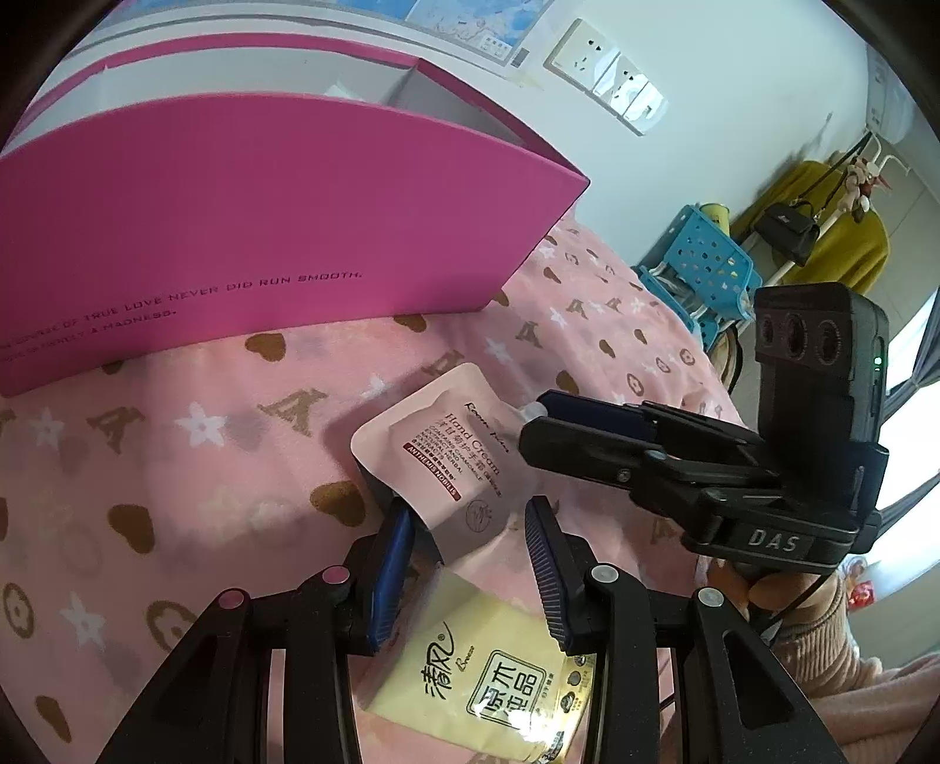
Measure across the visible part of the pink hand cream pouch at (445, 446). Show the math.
True size ≈ 6.0 cm
Endpoints: (404, 399), (508, 517)
Size in pixels = √((508 − 404)² + (517 − 399)²) = 157 px
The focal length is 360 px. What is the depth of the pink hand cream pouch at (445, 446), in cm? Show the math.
Depth = focal length × true size ÷ size in pixels = 360 × 6.0 ÷ 157 = 13.8 cm
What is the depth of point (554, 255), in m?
0.31
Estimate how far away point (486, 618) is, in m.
0.09
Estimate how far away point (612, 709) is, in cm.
4.0
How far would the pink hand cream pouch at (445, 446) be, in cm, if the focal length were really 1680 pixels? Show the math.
Depth = focal length × true size ÷ size in pixels = 1680 × 6.0 ÷ 157 = 64.2 cm
